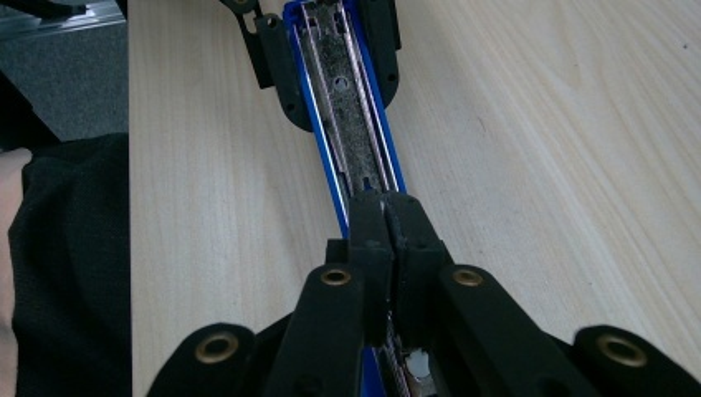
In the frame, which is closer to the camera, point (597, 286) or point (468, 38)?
point (597, 286)

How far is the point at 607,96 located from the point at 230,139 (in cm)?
19.9

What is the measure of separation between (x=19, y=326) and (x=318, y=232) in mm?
140

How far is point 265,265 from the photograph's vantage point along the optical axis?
0.158 meters

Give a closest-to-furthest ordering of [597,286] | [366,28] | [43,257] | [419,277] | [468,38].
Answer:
[419,277], [366,28], [597,286], [43,257], [468,38]

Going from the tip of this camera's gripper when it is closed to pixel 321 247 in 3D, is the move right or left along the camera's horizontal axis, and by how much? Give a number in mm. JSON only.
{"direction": "left", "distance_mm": 21}

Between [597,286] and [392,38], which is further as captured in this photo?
[597,286]

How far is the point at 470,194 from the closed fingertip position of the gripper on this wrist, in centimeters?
7.5

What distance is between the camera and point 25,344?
0.156m

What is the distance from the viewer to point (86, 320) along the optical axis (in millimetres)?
173

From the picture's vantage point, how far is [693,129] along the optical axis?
181 mm

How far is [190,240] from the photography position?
6.38 inches

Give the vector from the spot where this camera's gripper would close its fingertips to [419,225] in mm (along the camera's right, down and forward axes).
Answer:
(7, 0, -31)

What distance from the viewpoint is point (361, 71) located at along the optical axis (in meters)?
0.103

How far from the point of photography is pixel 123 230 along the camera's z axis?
0.187 m

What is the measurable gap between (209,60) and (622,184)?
8.80 inches

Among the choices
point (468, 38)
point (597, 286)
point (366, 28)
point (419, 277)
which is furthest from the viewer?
point (468, 38)

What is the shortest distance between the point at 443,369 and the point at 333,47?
86 mm

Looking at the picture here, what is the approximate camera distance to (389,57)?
0.127 metres

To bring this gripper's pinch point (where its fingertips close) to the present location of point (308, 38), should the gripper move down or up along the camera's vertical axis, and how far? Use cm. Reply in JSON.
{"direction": "up", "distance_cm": 5.2}

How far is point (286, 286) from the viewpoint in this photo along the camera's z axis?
15.4 cm

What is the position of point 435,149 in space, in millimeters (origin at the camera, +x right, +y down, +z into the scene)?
(43, -24, 179)

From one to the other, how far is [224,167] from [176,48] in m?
0.086

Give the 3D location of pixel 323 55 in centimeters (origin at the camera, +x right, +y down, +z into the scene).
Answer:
(-0.8, -4.0, 10.1)

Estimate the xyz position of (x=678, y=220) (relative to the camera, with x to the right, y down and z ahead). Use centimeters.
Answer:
(15.0, 1.0, 16.3)

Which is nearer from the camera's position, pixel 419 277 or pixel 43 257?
pixel 419 277

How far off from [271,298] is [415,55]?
5.92 inches
